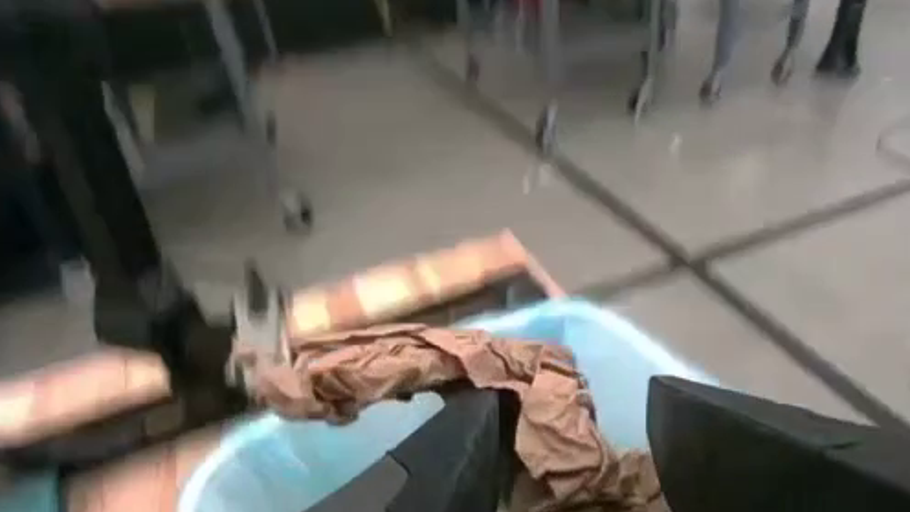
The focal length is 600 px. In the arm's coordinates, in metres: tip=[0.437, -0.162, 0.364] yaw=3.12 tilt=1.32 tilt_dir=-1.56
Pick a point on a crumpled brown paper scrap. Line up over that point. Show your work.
Crumpled brown paper scrap: at (551, 422)
Spot straight below the gripper: (574, 410)
Gap right in the image: about -0.005 m
Gap up in the image: about -0.004 m
Image right, in the arm's axes = (cos(yaw), sin(yaw)) = (cos(3.12), sin(3.12)) = (-1.000, 0.022)
Image up, in the arm's axes = (-sin(yaw), cos(yaw)) = (-0.022, -1.000)
Move = gap right * image right + gap up * image up = -0.005 * (-1.000, 0.022) + (-0.004) * (-0.022, -1.000) = (0.005, 0.004) m
Target = tip + move = (0.437, -0.162) + (0.005, 0.004) = (0.442, -0.158) m
Length of the move = sqrt(0.005^2 + 0.004^2) = 0.006 m
Lined up before moving (within 0.02 m)? 0.006 < 0.02, so yes
